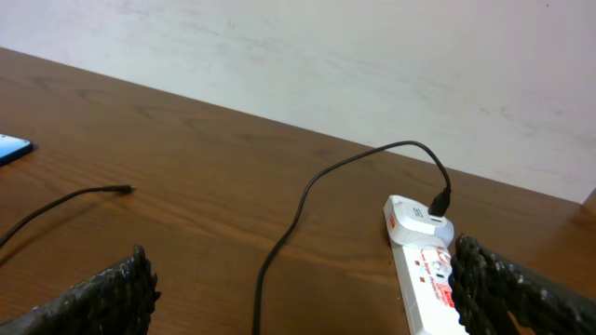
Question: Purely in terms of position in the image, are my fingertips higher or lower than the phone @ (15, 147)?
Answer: lower

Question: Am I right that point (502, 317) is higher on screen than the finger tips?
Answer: no

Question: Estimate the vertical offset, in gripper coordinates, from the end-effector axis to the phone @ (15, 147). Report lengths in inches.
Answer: 2.2in down

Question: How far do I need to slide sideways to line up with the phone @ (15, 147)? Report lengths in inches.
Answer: 13.2in left

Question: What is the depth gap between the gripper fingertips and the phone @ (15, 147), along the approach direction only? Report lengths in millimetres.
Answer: approximately 260mm

